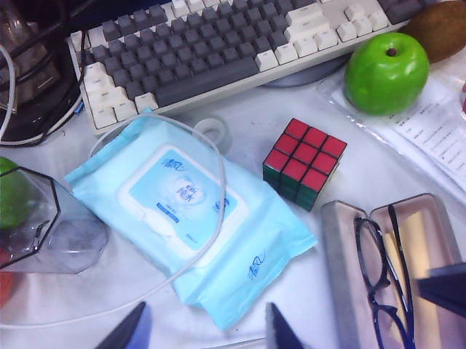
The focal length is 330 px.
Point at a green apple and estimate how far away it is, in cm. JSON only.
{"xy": [386, 73], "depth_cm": 31.2}
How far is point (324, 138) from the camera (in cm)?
30.4
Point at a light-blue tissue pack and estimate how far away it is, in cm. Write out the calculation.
Pixel: (182, 217)
Edges: (116, 136), (268, 286)
Span in pixels = √((268 − 116)² + (286 − 136)²) = 214 px
Physical span ≈ 21.4 cm
Distance from the camera = focal length × physical span ÷ span in pixels = 330 × 21.4 ÷ 214 = 33.0 cm
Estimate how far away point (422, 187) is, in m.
0.34
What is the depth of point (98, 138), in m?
0.37
